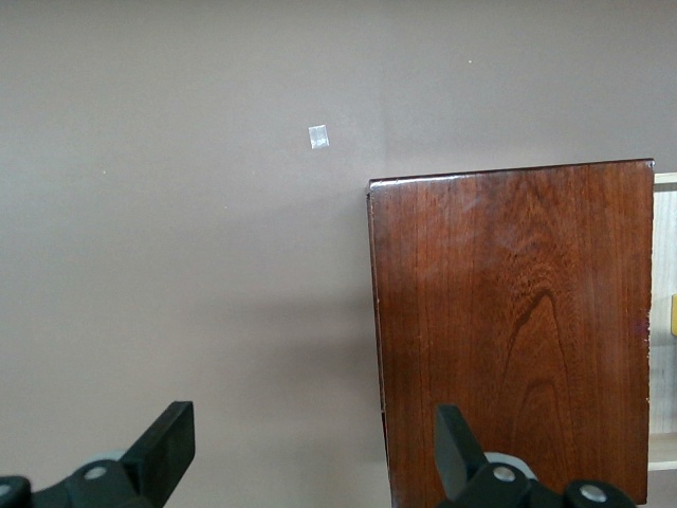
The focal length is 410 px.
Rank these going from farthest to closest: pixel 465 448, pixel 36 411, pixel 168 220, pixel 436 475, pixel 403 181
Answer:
pixel 36 411 > pixel 168 220 > pixel 436 475 > pixel 403 181 > pixel 465 448

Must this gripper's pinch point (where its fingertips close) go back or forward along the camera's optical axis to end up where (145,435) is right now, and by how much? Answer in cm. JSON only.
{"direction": "back", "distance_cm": 3.9}

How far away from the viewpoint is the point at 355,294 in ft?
1.964

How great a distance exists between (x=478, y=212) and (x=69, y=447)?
0.707m

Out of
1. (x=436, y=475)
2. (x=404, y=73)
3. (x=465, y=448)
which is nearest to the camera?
(x=465, y=448)

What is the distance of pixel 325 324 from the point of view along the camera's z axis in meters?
0.606

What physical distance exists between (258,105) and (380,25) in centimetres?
19.6

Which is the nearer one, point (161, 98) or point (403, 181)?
point (403, 181)

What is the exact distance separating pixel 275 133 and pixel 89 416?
523 mm

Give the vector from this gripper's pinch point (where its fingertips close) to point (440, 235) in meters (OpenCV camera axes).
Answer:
(0.101, -0.083, 0.211)

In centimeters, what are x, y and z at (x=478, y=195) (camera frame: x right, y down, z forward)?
(12.4, -5.7, 37.0)

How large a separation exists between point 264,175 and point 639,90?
0.524 metres

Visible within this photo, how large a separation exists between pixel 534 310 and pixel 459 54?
14.41 inches

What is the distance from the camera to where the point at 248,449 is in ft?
2.087

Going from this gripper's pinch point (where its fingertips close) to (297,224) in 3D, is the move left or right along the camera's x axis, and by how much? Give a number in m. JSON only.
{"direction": "left", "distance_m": 0.053}

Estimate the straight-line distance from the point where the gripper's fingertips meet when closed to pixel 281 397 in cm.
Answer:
48.9

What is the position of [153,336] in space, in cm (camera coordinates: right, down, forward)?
(-28.4, 11.7, 61.7)

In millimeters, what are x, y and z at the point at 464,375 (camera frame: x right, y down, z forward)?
(118, 112, 393)

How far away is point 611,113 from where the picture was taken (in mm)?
556

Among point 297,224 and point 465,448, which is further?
point 297,224

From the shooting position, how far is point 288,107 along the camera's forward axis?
22.30 inches

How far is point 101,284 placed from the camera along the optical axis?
0.608 m

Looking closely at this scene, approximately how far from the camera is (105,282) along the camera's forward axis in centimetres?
60.8

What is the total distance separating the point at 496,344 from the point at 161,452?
333 millimetres

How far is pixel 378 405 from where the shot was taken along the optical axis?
620 mm

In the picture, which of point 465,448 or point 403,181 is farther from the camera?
point 403,181

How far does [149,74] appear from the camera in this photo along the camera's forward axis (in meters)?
0.566
